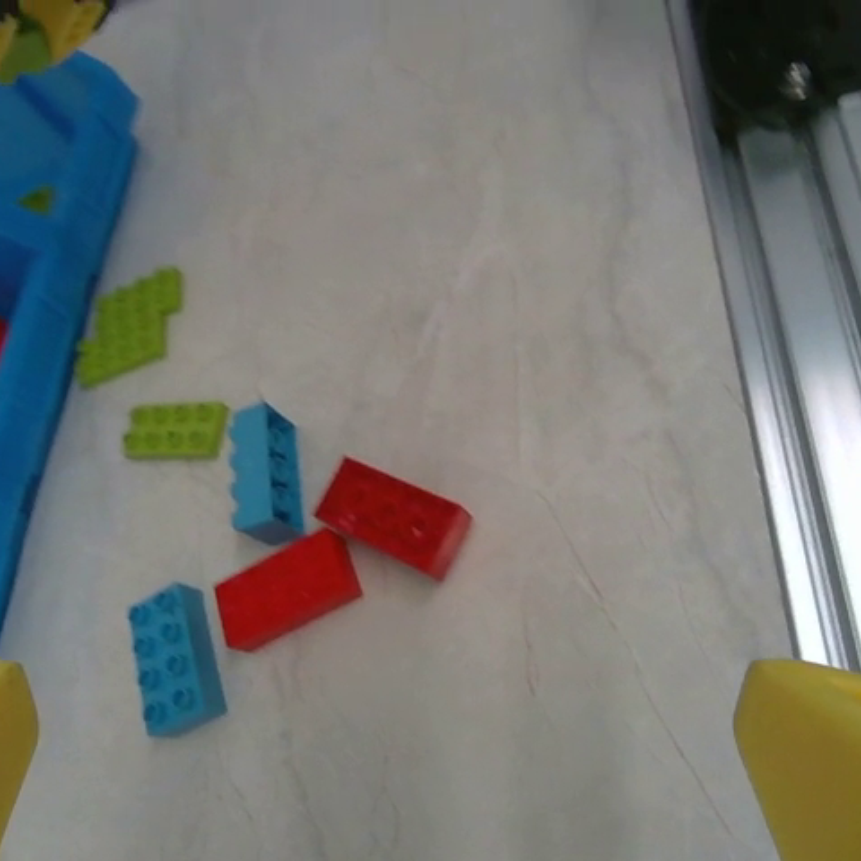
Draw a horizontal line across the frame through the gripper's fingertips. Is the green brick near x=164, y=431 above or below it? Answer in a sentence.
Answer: In the frame, the green brick near x=164, y=431 is above the gripper's fingertips.
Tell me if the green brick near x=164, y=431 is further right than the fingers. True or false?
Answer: false
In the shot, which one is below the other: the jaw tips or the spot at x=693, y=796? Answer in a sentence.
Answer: In the shot, the spot at x=693, y=796 is below the jaw tips.
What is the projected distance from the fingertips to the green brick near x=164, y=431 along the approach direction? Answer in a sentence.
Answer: The forward offset of the green brick near x=164, y=431 from the gripper's fingertips along the gripper's axis is 29.1 centimeters.
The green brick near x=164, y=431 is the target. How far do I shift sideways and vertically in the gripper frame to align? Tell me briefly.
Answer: Move 12.2 centimeters left and 10.2 centimeters down.
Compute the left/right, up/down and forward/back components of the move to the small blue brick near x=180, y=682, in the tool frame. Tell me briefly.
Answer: You'd move 9.1 centimeters left, 17.0 centimeters down and 16.9 centimeters forward.
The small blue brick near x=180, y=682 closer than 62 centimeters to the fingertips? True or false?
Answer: true
